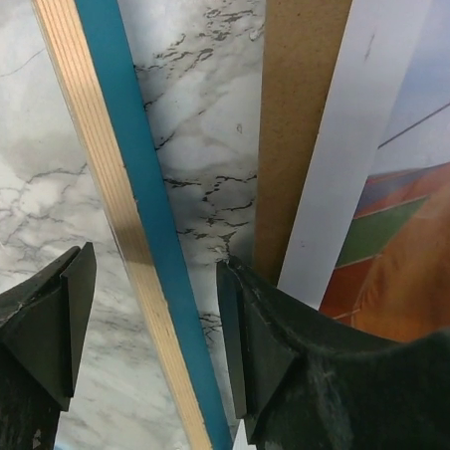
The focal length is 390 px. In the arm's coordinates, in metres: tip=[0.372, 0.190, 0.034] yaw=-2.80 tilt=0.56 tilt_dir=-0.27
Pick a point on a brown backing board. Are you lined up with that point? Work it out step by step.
Brown backing board: at (309, 4)
Spot straight below the gripper: (153, 265)
Error right in the image ≈ 0.042 m
Error up in the image ≈ 0.087 m
Image right, in the arm's axes = (cos(yaw), sin(yaw)) = (cos(-2.80), sin(-2.80)) = (-0.942, -0.335)
Image up, in the arm's axes = (-sin(yaw), cos(yaw)) = (0.335, -0.942)
Move = error right × image right + error up × image up = 0.042 × (-0.942, -0.335) + 0.087 × (0.335, -0.942) = (-0.010, -0.096) m
Goal = tip + move = (0.372, 0.190) + (-0.010, -0.096) = (0.362, 0.094) m
Length of the move = √((-0.010)² + (-0.096)²) = 0.097 m
Lined up (within 0.02 m)? 0.097 ≥ 0.02, so no
